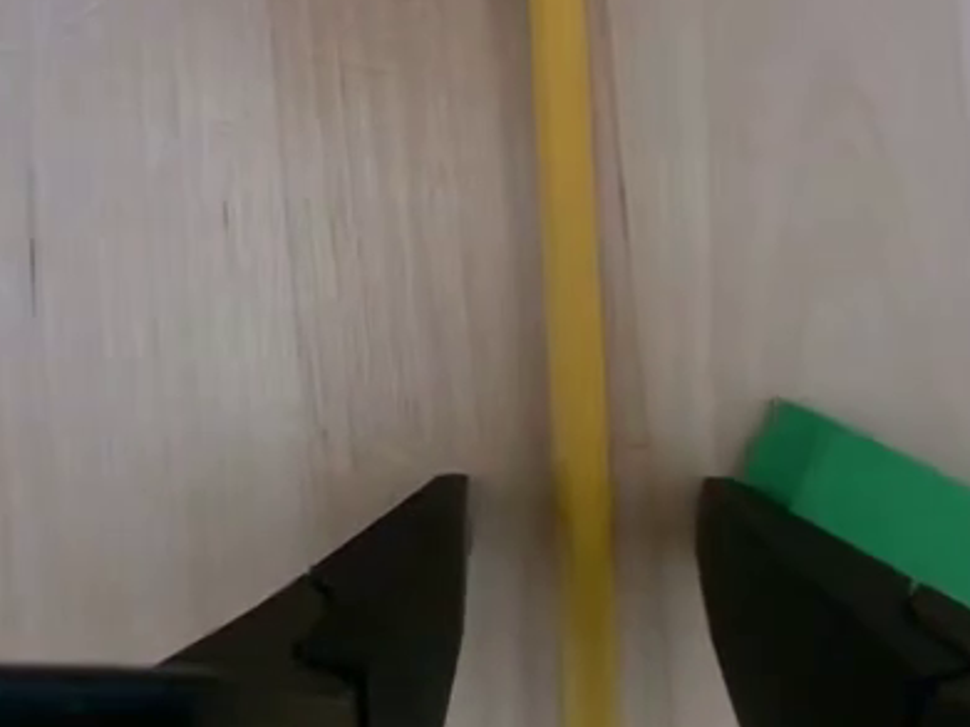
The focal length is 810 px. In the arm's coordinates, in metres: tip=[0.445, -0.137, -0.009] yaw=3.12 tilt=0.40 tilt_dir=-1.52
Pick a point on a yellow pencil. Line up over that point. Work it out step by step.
Yellow pencil: pixel (561, 294)
Going straight down, the gripper lands at: (577, 516)
Offset right in the picture: about -0.003 m
Offset up in the picture: about 0.029 m
Picture right, in the arm's axes = (cos(yaw), sin(yaw)) = (cos(3.12), sin(3.12)) = (-1.000, 0.022)
Picture up, in the arm's axes = (-sin(yaw), cos(yaw)) = (-0.022, -1.000)
Move = offset right * picture right + offset up * picture up = -0.003 * (-1.000, 0.022) + 0.029 * (-0.022, -1.000) = (0.002, -0.029) m
Goal = tip + move = (0.445, -0.137) + (0.002, -0.029) = (0.447, -0.166) m
Length of the move = sqrt(0.002^2 + (-0.029)^2) = 0.029 m
Lined up before moving (within 0.02 m)? 0.029 >= 0.02, so no
